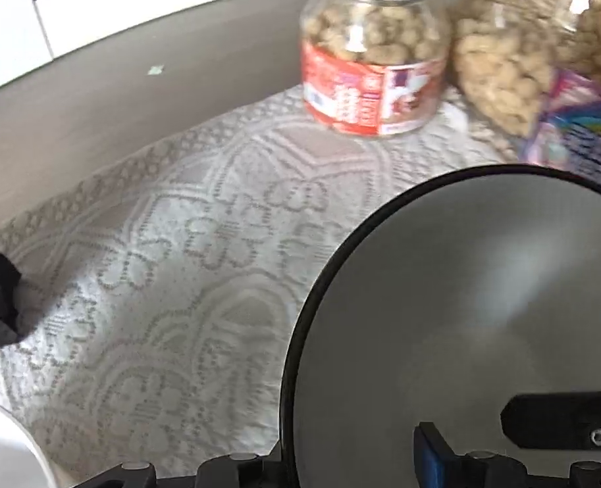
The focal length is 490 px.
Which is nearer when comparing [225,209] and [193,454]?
[193,454]

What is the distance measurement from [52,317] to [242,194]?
17.2cm

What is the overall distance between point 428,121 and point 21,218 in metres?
0.365

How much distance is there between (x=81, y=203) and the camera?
0.387 metres

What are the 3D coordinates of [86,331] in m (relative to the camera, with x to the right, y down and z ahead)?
(-0.151, 0.056, 0.318)

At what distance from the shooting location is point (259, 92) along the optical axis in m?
1.154

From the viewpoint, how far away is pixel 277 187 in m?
0.386

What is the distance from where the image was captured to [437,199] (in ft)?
0.446

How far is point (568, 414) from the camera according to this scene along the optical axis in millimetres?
123

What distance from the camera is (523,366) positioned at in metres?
0.165

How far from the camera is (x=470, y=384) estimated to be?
162 mm

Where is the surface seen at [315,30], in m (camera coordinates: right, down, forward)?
(0.008, -0.173, 0.371)

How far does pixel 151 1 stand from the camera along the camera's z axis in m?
1.338

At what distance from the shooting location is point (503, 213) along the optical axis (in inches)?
5.53

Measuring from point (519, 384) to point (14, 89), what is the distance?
1.543m

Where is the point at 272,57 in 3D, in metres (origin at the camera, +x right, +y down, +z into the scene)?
(-0.082, -0.494, 1.239)

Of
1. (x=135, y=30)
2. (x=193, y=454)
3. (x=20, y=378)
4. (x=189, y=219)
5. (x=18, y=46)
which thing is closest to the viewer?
(x=193, y=454)

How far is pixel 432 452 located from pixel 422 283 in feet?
0.187

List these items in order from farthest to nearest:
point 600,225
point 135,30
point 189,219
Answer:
1. point 135,30
2. point 189,219
3. point 600,225

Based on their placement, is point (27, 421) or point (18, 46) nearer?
point (27, 421)

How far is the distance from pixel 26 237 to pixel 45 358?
118mm

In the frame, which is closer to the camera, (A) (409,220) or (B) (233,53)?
(A) (409,220)

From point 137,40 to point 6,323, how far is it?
126.5 centimetres
